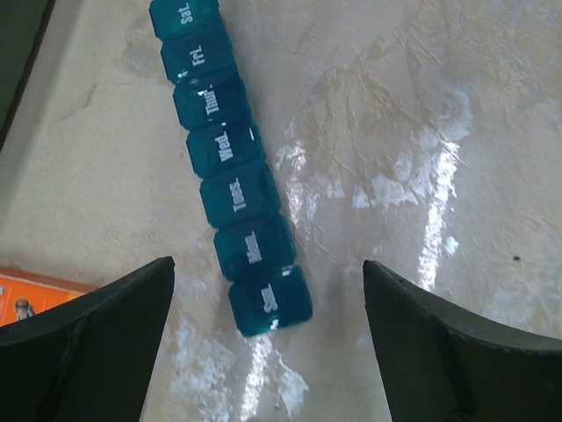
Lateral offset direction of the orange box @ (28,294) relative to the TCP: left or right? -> left
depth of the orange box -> 19.0 centimetres
